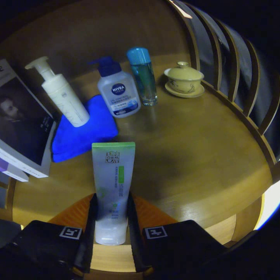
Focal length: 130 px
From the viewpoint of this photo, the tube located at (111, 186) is 11 cm away.
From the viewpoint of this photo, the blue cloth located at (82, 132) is 21 cm away.
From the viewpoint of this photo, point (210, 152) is 17 cm away.
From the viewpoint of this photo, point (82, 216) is 8 cm away.
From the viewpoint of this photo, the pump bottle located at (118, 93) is 19 cm away.
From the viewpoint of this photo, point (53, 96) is 17 cm away.
